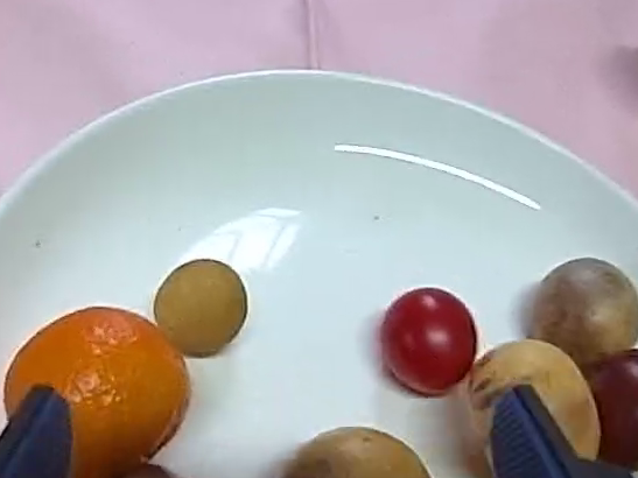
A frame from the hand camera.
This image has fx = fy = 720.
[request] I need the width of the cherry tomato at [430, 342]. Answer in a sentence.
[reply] The breadth of the cherry tomato at [430, 342] is about 2.9 cm.
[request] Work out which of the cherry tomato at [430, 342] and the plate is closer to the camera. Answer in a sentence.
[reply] Looking at the cherry tomato at [430, 342] and the plate, the camera sits closer to the cherry tomato.
